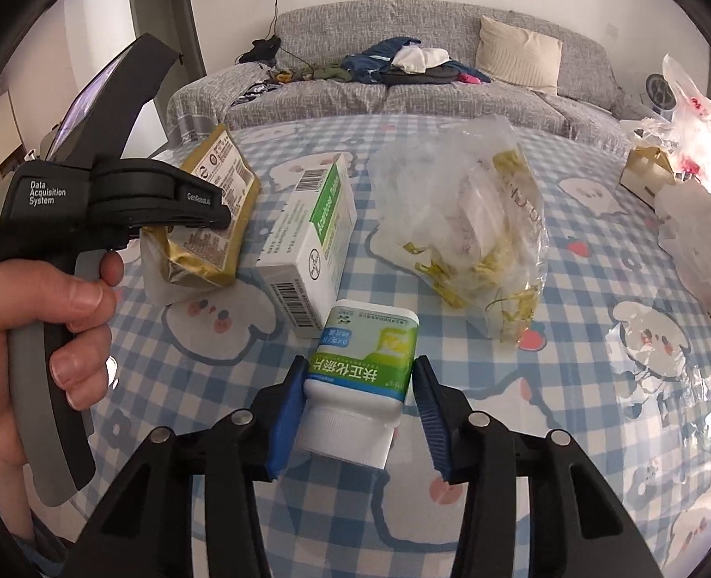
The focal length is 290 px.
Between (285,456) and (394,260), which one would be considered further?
(394,260)

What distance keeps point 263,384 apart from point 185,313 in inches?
3.62

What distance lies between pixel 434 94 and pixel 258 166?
73.5cm

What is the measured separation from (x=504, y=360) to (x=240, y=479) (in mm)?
143

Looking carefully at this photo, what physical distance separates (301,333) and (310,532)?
0.11 metres

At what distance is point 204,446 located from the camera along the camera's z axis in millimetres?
66

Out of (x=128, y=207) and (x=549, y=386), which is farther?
(x=549, y=386)

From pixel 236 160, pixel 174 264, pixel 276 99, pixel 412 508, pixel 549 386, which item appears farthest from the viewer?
pixel 276 99

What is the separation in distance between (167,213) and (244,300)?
90 millimetres

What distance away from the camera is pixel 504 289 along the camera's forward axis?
0.431 feet

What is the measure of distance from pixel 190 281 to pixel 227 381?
7.0cm

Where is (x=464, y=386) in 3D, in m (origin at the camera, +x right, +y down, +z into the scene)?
(0.057, 0.051, 0.135)

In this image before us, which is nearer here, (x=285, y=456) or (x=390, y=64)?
(x=285, y=456)

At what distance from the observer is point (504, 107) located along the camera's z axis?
70.9cm

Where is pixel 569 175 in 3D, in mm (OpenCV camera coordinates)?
(275, -149, 270)

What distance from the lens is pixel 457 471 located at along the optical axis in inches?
2.34

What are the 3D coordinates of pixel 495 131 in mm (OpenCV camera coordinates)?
(77, -89, 128)

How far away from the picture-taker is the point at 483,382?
13.5 cm

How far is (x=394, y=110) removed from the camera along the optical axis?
79.6 centimetres

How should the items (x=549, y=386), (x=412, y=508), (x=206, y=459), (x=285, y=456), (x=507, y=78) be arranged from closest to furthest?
(x=206, y=459) → (x=285, y=456) → (x=412, y=508) → (x=549, y=386) → (x=507, y=78)

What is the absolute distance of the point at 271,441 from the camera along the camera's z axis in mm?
69

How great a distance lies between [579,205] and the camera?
228 mm

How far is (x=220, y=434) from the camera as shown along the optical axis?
0.214 ft
